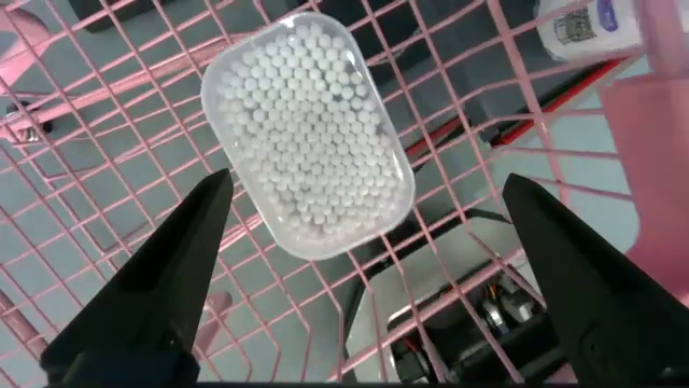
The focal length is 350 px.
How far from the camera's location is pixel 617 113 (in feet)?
0.378

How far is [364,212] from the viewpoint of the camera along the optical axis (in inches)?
5.73

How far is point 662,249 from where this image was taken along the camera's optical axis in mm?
123

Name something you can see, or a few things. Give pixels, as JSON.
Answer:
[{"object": "cart", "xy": [97, 140]}, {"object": "clear swab box", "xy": [307, 136]}]

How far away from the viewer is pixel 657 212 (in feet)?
0.397

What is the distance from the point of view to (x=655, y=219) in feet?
0.404

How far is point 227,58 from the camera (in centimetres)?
12.2

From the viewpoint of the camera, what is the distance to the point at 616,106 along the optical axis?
0.373 ft

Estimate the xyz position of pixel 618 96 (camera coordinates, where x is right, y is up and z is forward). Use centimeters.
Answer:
(8.6, 3.3, 11.2)

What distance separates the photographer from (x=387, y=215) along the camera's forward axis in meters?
0.145

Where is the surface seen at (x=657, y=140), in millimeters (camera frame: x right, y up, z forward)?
(95, 18, 108)
